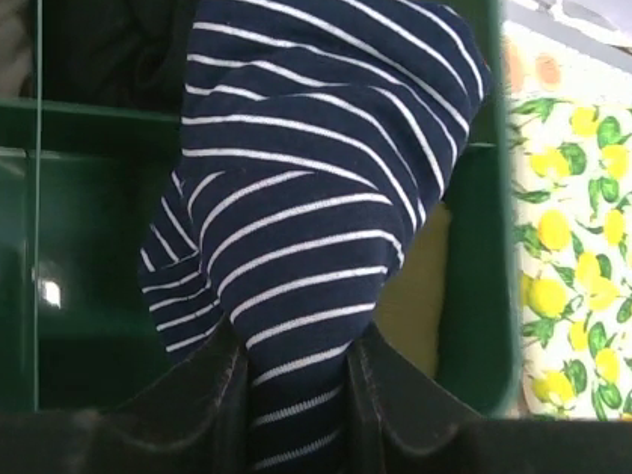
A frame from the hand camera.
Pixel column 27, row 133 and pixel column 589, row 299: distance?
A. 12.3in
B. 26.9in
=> A
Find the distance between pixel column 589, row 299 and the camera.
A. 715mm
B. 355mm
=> B
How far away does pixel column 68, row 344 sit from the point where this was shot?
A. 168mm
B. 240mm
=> B
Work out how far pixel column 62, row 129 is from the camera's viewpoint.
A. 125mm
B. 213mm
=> B
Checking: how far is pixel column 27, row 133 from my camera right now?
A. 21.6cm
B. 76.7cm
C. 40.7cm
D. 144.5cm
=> A
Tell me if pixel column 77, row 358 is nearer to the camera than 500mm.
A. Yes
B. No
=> A
